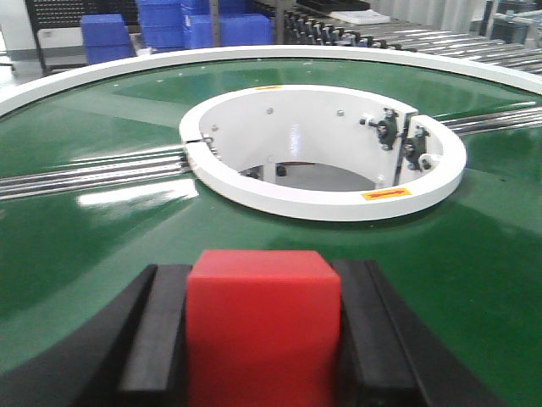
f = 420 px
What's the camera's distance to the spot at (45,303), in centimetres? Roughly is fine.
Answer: Approx. 53 cm
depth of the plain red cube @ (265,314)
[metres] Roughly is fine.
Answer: Approx. 0.10 m
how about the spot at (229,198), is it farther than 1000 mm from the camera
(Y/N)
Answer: N
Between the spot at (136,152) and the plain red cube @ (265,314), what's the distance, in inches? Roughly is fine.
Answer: Approx. 34 in
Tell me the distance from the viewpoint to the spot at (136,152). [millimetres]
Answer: Approx. 920 mm
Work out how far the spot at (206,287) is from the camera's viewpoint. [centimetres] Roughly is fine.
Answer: Approx. 9 cm
